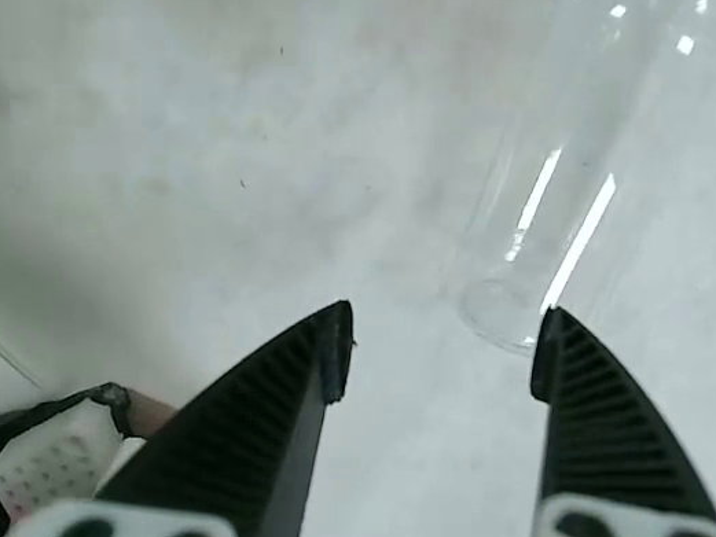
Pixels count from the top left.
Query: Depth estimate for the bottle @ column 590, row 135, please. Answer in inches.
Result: 6.7 in from the camera.
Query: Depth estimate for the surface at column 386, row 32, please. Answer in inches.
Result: 6.4 in from the camera.
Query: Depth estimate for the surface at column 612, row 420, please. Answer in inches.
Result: 3.8 in from the camera.
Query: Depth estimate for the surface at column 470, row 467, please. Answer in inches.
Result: 9.2 in from the camera.
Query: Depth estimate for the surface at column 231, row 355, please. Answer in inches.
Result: 8.7 in from the camera.
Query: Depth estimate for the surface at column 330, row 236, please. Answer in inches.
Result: 7.7 in from the camera.
